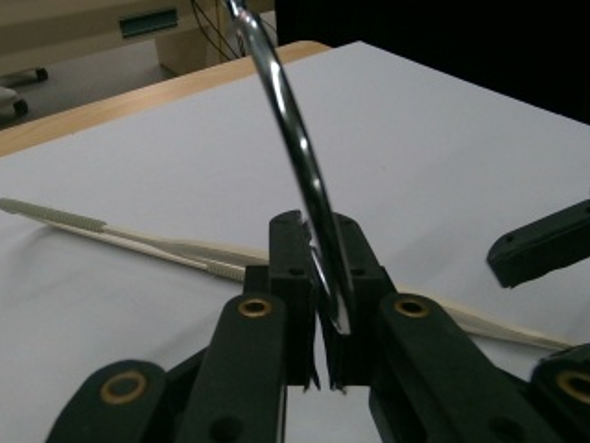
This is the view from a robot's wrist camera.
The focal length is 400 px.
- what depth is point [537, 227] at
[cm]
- 15.2 cm
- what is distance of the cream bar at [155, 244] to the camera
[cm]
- 25.6 cm
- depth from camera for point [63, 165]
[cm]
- 32.4 cm
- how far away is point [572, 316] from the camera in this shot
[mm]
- 236 mm
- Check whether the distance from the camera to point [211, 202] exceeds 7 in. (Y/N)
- Y
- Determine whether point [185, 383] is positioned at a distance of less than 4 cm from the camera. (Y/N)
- N
